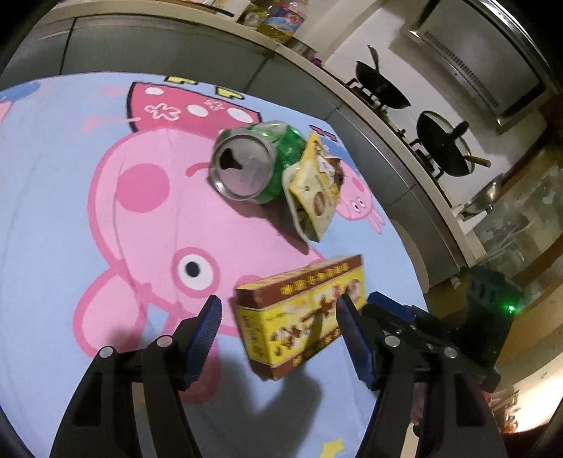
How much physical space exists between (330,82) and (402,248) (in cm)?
61.9

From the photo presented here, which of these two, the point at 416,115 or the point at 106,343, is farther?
the point at 416,115

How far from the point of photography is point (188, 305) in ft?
0.39

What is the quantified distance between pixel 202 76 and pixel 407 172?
2.558 ft

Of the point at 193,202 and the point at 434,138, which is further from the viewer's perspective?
the point at 434,138

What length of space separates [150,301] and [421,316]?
24.5 cm

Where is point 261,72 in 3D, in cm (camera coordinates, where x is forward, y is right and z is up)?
(69.6, -6.8, 70.9)

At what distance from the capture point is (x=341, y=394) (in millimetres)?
151

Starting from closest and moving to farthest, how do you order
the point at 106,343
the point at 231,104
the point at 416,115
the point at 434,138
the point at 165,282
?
the point at 106,343, the point at 165,282, the point at 231,104, the point at 434,138, the point at 416,115

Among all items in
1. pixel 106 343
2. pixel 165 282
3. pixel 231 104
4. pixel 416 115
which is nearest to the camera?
pixel 106 343

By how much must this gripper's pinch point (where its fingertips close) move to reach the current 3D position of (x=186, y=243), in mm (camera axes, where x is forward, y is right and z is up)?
(7, -62, 34)

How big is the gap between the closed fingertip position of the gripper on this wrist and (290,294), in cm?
1.2

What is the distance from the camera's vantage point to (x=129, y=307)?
97mm

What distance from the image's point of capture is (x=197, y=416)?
0.287 feet

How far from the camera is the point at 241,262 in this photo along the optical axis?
15.8 centimetres

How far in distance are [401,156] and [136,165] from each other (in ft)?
2.32

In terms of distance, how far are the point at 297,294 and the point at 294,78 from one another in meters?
0.84

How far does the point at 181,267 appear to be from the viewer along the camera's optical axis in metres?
0.13

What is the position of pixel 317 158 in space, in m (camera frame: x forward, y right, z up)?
(0.202, 0.039, 0.083)

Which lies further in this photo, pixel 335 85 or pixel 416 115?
pixel 416 115

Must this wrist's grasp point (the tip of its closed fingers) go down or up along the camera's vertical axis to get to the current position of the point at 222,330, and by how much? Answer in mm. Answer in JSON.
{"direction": "down", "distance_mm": 21}

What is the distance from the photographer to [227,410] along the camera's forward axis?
9.9cm

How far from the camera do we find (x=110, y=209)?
112mm

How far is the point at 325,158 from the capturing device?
216 mm

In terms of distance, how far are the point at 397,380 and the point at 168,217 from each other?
0.16 meters

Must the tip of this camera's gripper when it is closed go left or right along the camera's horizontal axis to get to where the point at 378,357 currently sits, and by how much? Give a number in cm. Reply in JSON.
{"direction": "right", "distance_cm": 3.7}

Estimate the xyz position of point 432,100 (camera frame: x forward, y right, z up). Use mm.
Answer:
(738, 829, 761)
